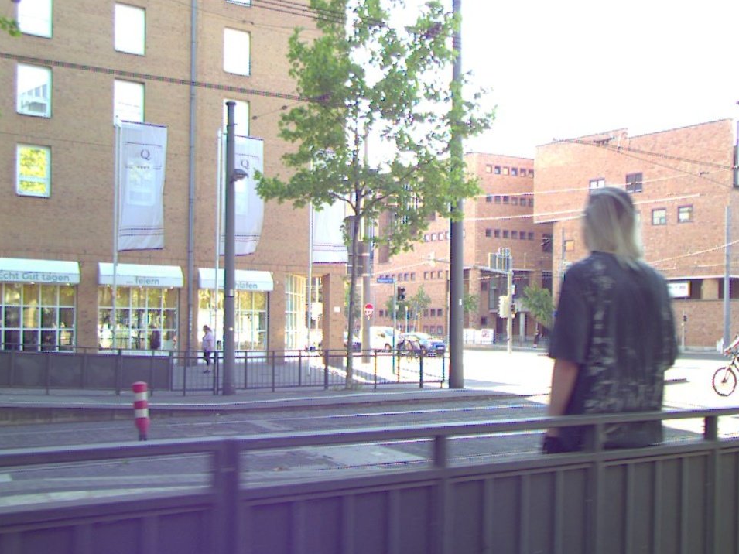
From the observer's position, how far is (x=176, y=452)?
29.9 ft

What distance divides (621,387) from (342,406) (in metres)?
11.5

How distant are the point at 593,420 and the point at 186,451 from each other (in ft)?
23.7

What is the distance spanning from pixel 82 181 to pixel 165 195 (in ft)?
10.2

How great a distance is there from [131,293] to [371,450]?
2158cm

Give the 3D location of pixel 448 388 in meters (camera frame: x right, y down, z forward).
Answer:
(1.70, 2.35, 16.64)

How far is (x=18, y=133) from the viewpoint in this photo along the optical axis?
26.6 meters

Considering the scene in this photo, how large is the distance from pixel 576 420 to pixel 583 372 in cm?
17

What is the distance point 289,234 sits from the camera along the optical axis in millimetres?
32321

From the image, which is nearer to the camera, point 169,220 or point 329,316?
point 169,220

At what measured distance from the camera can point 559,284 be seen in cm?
282

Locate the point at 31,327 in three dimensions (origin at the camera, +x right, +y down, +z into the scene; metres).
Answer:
(-14.77, 2.11, 32.53)

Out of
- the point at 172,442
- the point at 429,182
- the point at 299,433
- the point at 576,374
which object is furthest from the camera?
the point at 429,182

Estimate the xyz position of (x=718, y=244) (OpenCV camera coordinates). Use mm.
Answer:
(31508, -2779, 70604)

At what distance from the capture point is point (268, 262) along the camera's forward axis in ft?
104

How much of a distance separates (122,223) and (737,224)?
62.9 meters

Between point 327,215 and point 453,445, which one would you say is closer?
point 453,445

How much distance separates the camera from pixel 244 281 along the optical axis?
30.7 m

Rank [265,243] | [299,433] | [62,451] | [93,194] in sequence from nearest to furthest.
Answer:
[62,451] < [299,433] < [93,194] < [265,243]

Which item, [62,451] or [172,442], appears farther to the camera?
[172,442]

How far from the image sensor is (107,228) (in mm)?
28152

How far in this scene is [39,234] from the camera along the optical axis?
26.8 metres

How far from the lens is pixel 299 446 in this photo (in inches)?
376
